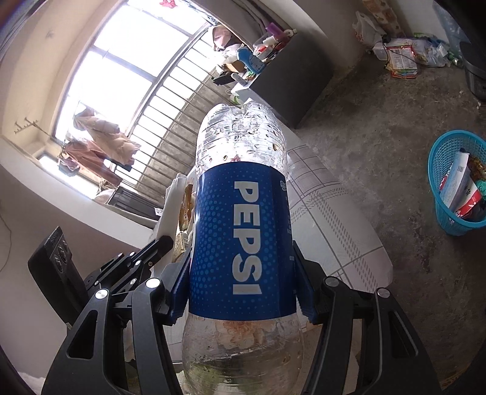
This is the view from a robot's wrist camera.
Edge to edge, the blue label at <242, 268> spans 5.0 centimetres.
